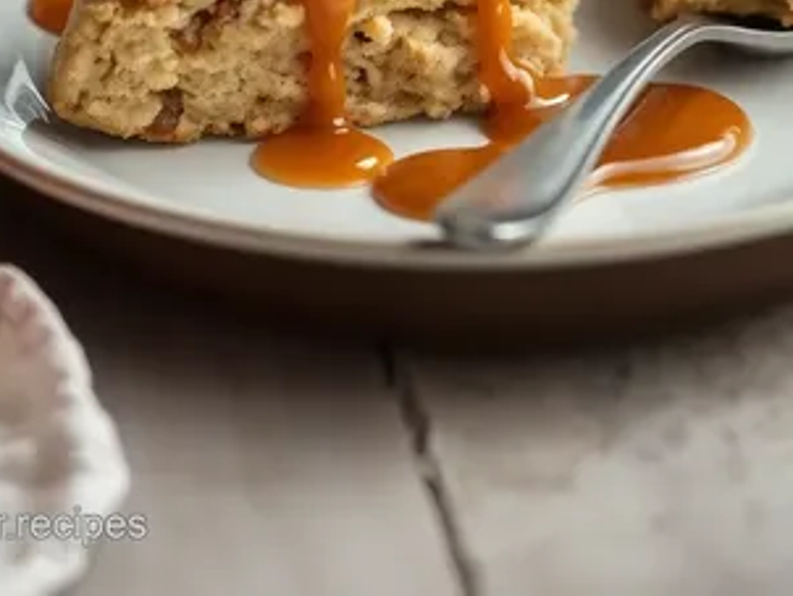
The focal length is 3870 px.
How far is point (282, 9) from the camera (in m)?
0.60
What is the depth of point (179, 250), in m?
0.57
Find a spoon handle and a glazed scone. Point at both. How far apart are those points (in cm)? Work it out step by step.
Spoon handle: at (557, 150), depth ≈ 57.1 cm
Glazed scone: at (248, 27), depth ≈ 59.8 cm
Difference in the image plane ≈ 4.9 cm
Depth difference = 59.8 - 57.1 = 2.7 cm
Total distance = √(difference in the image plane² + depth difference²) = √(4.9² + 2.7²) = 5.6 cm
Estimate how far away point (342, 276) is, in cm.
56.2
